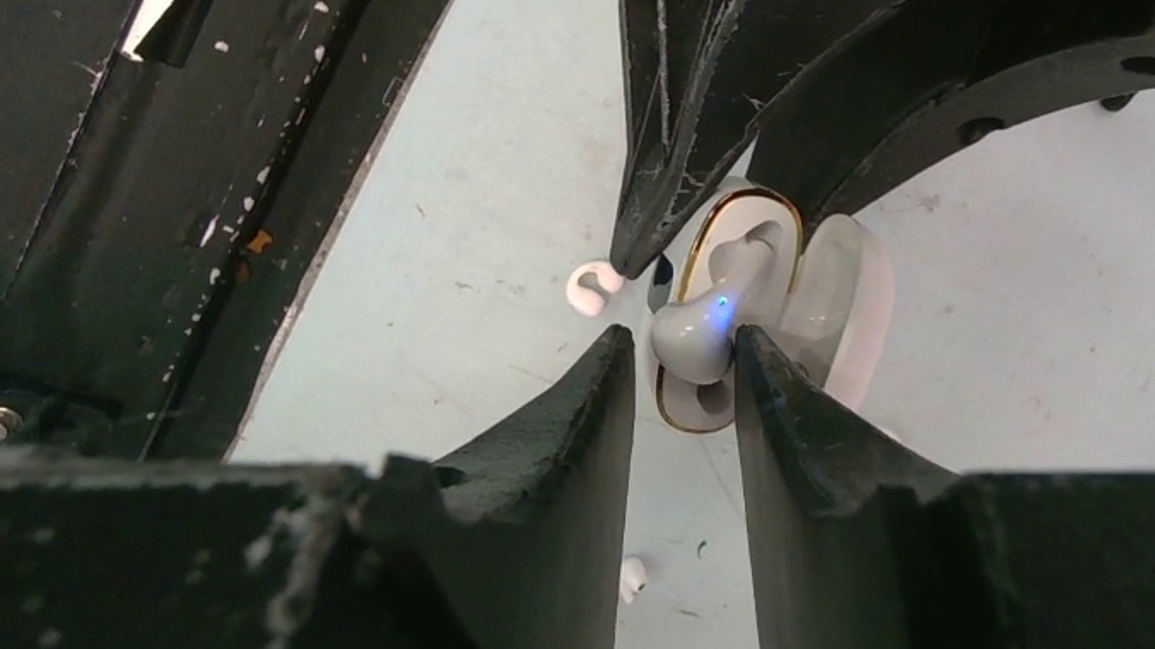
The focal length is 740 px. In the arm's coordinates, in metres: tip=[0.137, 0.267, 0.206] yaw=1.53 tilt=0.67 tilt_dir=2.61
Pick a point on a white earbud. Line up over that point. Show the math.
White earbud: pixel (696, 325)
Where the gripper would land: (680, 338)
Gap right in the picture ≈ -0.001 m
Gap up in the picture ≈ 0.008 m
Picture right, in the arm's axes = (cos(yaw), sin(yaw)) = (cos(1.53), sin(1.53)) = (0.041, 0.999)
Picture up, in the arm's axes = (-sin(yaw), cos(yaw)) = (-0.999, 0.041)
Move = gap right × picture right + gap up × picture up = -0.001 × (0.041, 0.999) + 0.008 × (-0.999, 0.041) = (-0.008, -0.001) m
New position = tip + move = (0.137, 0.267) + (-0.008, -0.001) = (0.129, 0.266) m
Length of the move = √((-0.008)² + (-0.001)²) = 0.008 m
Already lined up (within 0.02 m)? 0.008 < 0.02, so yes
